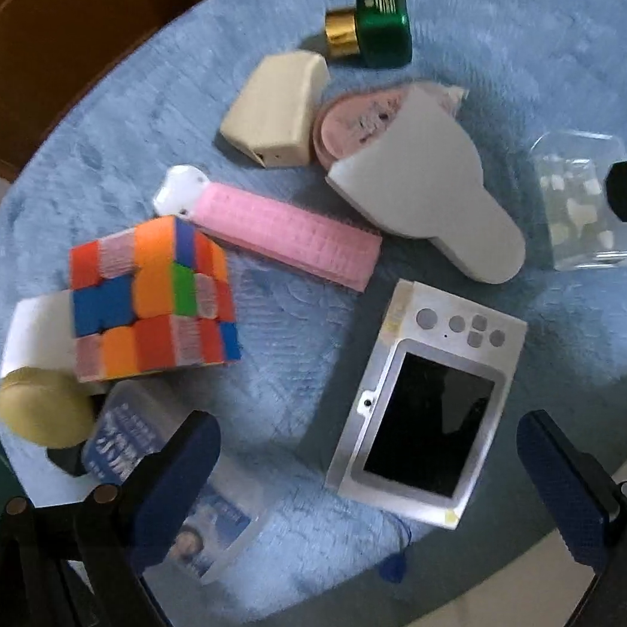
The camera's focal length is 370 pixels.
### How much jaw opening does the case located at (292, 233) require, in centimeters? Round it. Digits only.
2

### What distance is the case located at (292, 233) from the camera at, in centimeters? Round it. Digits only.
14

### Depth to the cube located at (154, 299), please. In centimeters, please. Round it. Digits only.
11

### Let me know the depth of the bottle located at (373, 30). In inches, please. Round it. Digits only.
6

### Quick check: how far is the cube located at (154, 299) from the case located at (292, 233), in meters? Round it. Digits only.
0.06

